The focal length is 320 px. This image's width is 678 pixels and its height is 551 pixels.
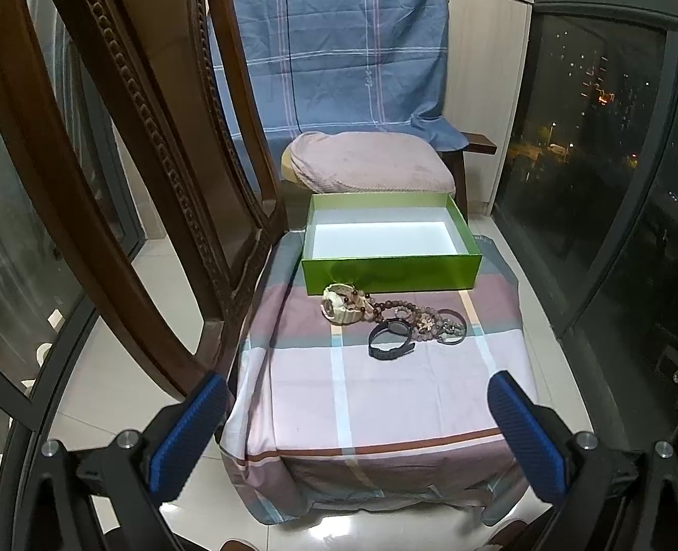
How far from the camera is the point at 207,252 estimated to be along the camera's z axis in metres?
0.320

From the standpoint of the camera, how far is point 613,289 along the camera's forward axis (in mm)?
661

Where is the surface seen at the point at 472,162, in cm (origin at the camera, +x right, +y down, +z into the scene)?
(60.3, -51.9, 129.9)

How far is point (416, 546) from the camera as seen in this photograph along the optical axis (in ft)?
1.628

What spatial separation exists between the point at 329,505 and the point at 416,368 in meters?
0.329

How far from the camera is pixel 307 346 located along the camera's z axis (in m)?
0.429

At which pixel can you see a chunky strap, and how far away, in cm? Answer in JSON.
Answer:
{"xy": [342, 306], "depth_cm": 44.2}

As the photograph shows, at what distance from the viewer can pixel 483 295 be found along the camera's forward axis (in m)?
0.482

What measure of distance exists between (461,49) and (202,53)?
1104 millimetres

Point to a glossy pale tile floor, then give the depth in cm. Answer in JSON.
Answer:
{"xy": [112, 394], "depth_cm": 78.0}

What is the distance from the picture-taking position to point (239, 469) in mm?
318

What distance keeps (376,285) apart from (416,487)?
12.41 inches

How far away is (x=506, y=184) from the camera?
1.320m

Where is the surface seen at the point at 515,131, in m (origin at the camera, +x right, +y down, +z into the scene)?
(0.779, -0.654, 1.162)

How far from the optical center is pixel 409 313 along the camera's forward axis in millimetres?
465

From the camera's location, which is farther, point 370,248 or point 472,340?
point 370,248

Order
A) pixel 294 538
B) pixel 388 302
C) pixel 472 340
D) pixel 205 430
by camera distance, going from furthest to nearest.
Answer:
pixel 294 538 → pixel 388 302 → pixel 472 340 → pixel 205 430

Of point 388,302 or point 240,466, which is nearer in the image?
point 240,466

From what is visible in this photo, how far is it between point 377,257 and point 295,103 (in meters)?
0.890
